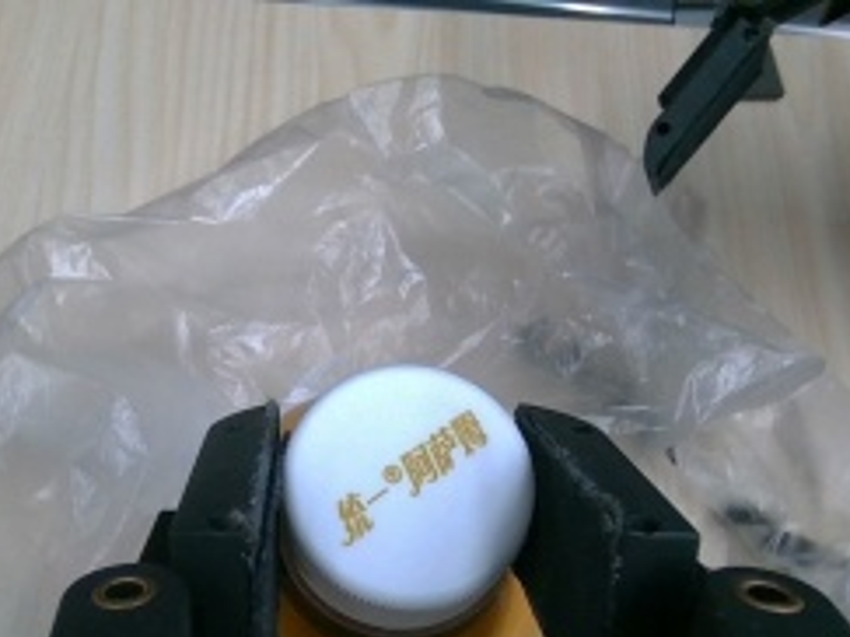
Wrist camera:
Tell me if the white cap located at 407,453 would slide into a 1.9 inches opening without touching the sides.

yes

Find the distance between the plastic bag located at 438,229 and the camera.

9.5 inches

